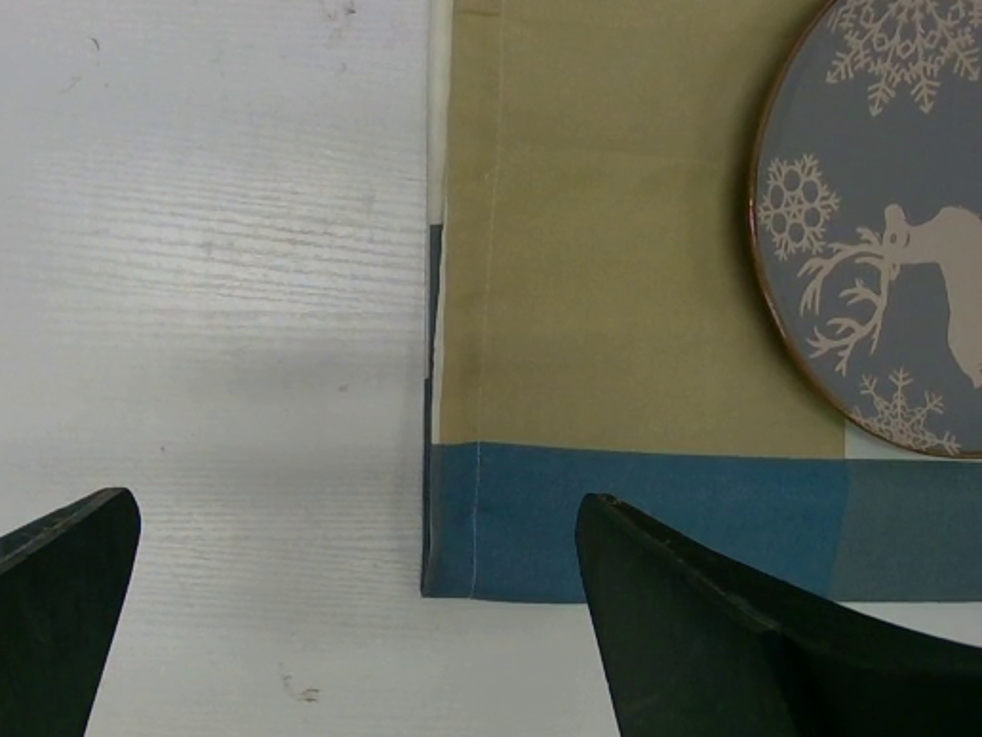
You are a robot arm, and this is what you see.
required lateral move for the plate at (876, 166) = right
